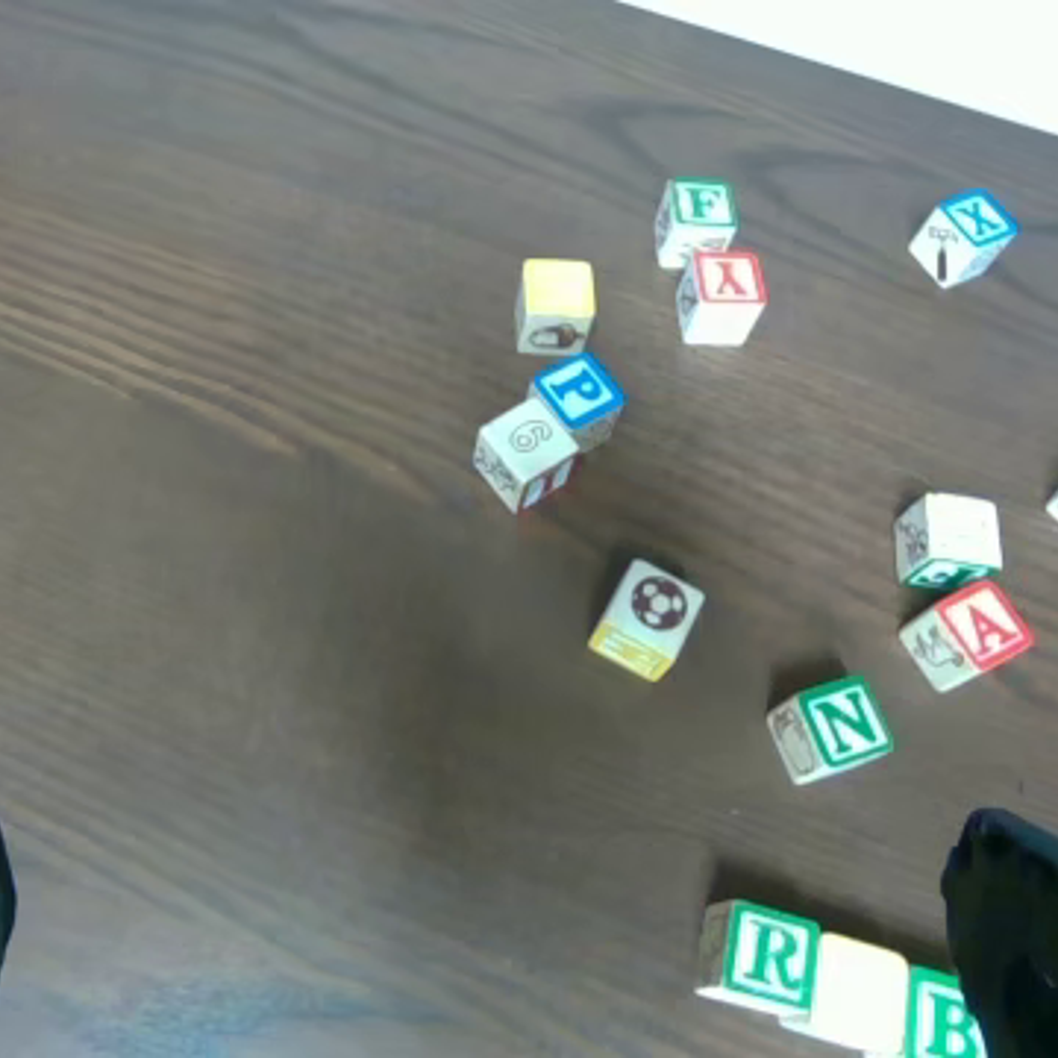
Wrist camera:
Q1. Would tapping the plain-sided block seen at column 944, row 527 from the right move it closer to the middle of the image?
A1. yes

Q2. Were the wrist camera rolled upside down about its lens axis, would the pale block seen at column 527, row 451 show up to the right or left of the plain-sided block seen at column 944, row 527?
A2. right

